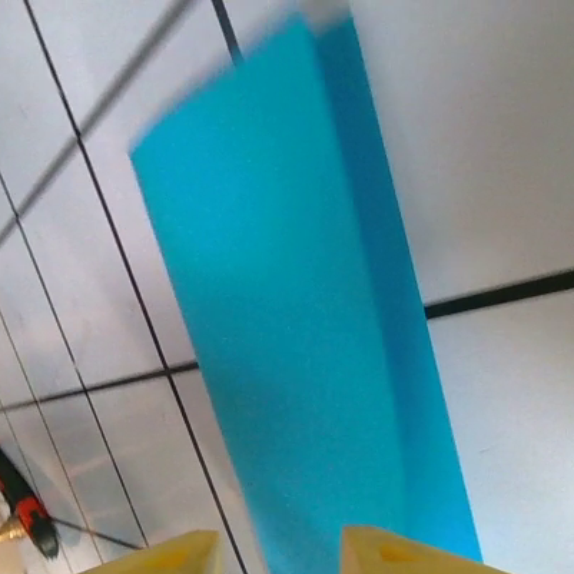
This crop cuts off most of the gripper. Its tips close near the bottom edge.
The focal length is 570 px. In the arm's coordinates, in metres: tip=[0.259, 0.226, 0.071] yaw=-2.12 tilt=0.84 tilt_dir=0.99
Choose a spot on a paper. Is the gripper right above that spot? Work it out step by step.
Paper: at (297, 360)
Going straight down, the gripper lands at: (478, 417)
Offset right in the picture ≈ -0.051 m
Offset up in the picture ≈ -0.001 m
Picture right, in the arm's axes = (cos(yaw), sin(yaw)) = (cos(-2.12), sin(-2.12)) = (-0.522, -0.853)
Picture up, in the arm's axes = (-sin(yaw), cos(yaw)) = (0.853, -0.522)
Move = offset right × picture right + offset up × picture up = -0.051 × (-0.522, -0.853) + (-0.001) × (0.853, -0.522) = (0.026, 0.044) m
Target = tip + move = (0.259, 0.226) + (0.026, 0.044) = (0.285, 0.270) m
Distance to move = √(0.026² + 0.044²) = 0.051 m
Lined up (within 0.02 m)? 0.051 ≥ 0.02, so no
